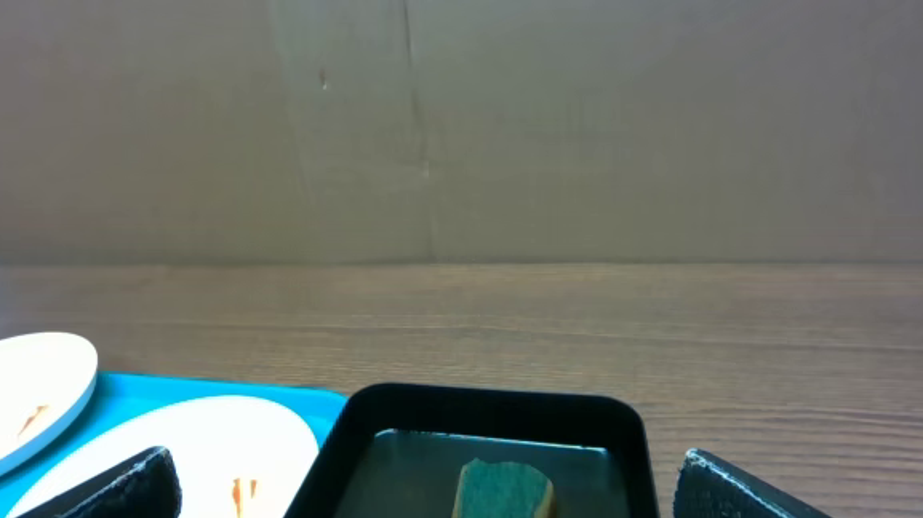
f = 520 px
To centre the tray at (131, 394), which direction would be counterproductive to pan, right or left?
right
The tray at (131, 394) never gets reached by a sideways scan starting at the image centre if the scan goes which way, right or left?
right
